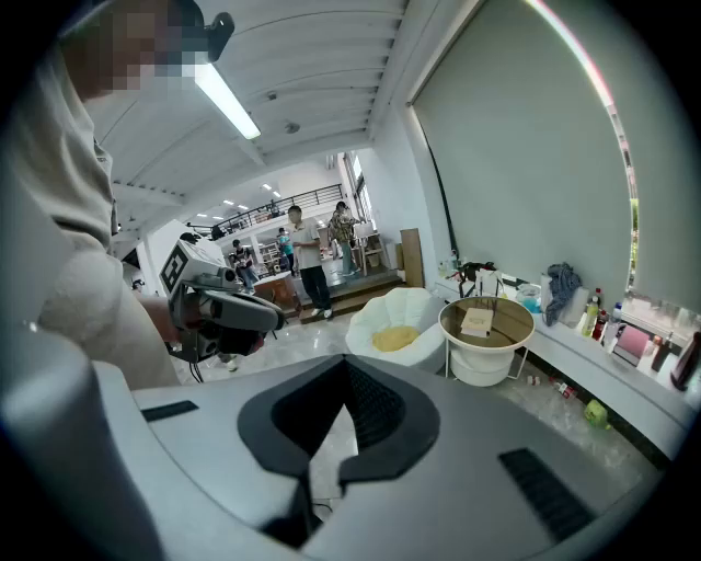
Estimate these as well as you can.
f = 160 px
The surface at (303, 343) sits 79 inches from the camera.
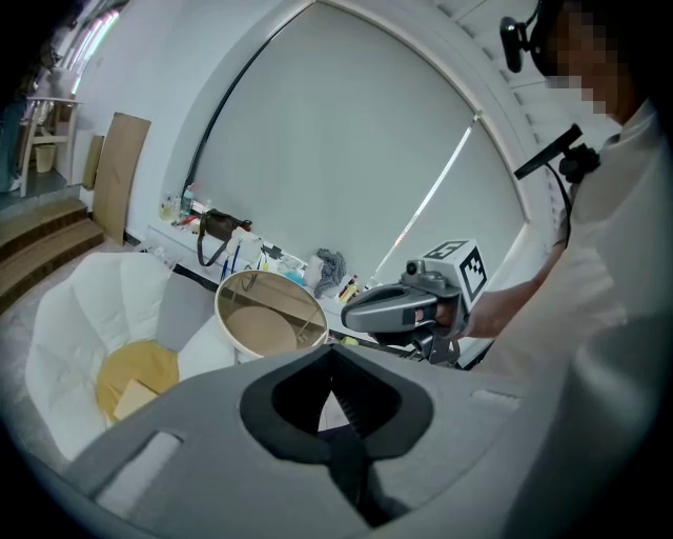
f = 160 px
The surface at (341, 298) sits 53 inches from the camera.
